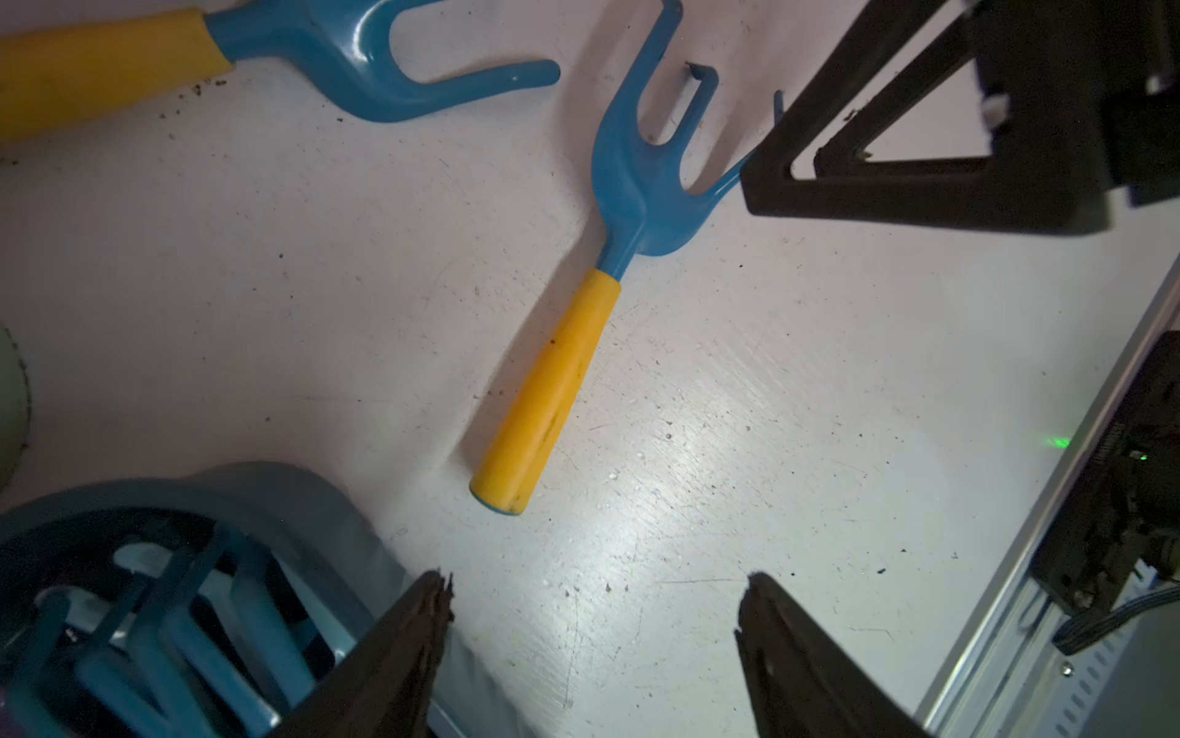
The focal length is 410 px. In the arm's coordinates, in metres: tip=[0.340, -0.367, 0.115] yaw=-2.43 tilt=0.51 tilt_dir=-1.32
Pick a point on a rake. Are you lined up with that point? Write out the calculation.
Rake: pixel (549, 390)
Going straight down, the gripper lands at: (540, 478)
Offset right in the picture ≈ 0.002 m
Offset up in the picture ≈ 0.039 m
Picture right, in the arm's axes = (cos(yaw), sin(yaw)) = (cos(-2.43), sin(-2.43)) = (-0.757, -0.653)
Picture up, in the arm's axes = (-sin(yaw), cos(yaw)) = (0.653, -0.757)
Move = offset right × picture right + offset up × picture up = 0.002 × (-0.757, -0.653) + 0.039 × (0.653, -0.757) = (0.024, -0.031) m
Target = tip + move = (0.340, -0.367) + (0.024, -0.031) = (0.364, -0.398) m
Length of the move = √(0.024² + (-0.031)²) = 0.039 m
Lined up (within 0.02 m)? 0.039 ≥ 0.02, so no
